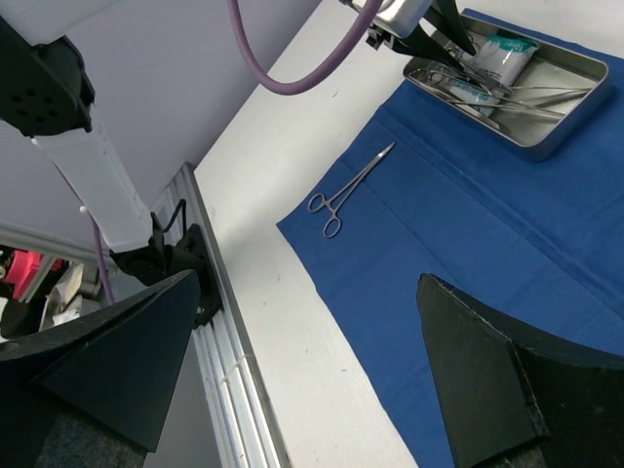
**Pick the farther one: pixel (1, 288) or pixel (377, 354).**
Pixel (1, 288).

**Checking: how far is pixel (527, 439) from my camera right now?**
Approximately 6.9 centimeters.

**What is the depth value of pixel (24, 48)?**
Approximately 31.1 centimeters.

